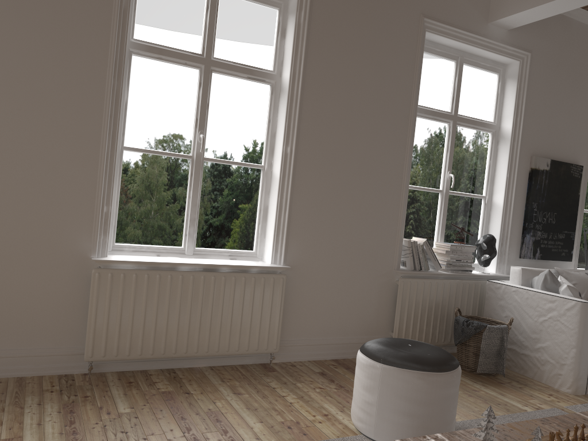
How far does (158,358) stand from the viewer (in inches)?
123

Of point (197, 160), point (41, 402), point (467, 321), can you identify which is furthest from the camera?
point (467, 321)

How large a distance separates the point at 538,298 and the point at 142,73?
3.15m

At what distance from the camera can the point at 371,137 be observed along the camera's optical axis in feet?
12.2

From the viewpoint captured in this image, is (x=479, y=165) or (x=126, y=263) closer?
(x=126, y=263)

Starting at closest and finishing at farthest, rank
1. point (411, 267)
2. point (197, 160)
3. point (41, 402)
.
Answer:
point (41, 402) < point (197, 160) < point (411, 267)

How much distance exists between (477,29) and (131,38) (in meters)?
2.70

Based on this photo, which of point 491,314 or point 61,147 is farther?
point 491,314

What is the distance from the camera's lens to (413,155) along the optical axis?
4173mm

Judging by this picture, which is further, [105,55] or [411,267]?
[411,267]

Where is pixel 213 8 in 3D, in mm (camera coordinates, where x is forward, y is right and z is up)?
(3304, -520, 1373)

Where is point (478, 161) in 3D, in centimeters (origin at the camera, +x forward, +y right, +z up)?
(450, 163, 53)

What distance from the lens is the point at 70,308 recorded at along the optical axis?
288 cm

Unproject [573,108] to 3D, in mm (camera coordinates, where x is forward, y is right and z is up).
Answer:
(4715, 2592, 1039)

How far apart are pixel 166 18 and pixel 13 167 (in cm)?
131

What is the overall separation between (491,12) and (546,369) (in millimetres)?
2802

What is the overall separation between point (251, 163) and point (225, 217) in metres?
0.41

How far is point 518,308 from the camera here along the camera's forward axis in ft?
12.6

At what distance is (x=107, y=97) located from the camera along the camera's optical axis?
2884 mm

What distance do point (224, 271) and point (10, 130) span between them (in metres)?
1.44

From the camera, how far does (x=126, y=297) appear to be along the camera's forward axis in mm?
2944

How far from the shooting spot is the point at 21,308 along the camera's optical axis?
2772 mm

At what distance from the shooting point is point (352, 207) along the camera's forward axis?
3695mm
